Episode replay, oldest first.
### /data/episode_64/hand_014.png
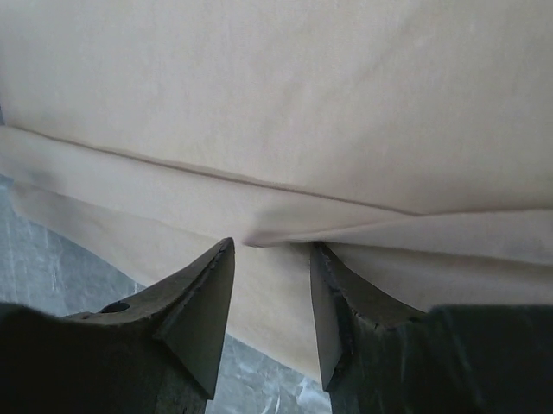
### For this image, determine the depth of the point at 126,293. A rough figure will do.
267 mm

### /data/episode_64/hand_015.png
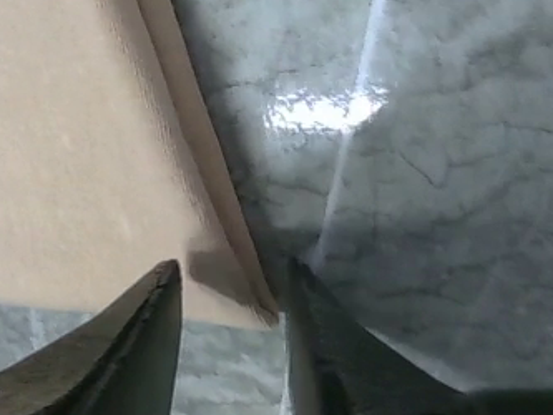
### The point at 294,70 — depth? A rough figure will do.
127 mm

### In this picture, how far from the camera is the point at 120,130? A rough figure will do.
150 mm

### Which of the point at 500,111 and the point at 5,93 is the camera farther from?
The point at 5,93

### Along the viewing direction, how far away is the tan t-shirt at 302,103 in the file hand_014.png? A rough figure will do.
137 mm

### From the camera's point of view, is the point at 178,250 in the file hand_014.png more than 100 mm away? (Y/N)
Y

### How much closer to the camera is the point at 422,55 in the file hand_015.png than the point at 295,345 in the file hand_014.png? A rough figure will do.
64 mm

